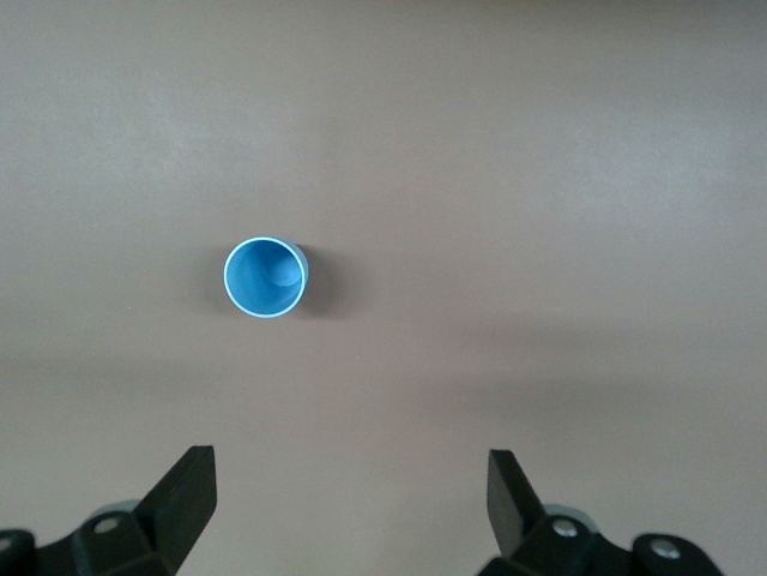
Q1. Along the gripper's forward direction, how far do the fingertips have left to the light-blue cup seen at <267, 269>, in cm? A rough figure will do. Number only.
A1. 39

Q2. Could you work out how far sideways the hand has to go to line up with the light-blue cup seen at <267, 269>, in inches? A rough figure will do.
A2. 5 left

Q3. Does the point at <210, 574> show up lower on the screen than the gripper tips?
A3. yes

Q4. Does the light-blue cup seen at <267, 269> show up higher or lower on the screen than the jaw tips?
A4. higher

